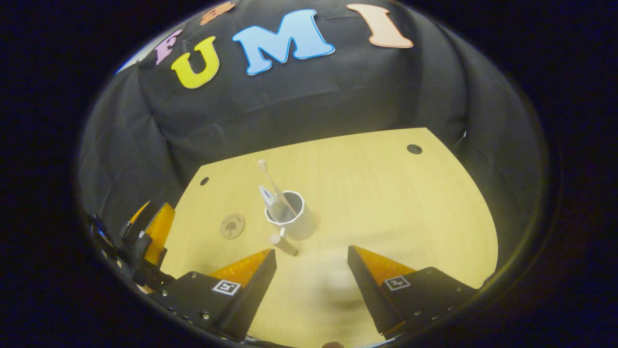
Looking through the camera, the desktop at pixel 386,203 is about 33.5 cm away.
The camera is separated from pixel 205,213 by 44.9 cm.
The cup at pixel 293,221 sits 25.8 cm from the camera.
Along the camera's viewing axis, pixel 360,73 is 40.2 cm out.
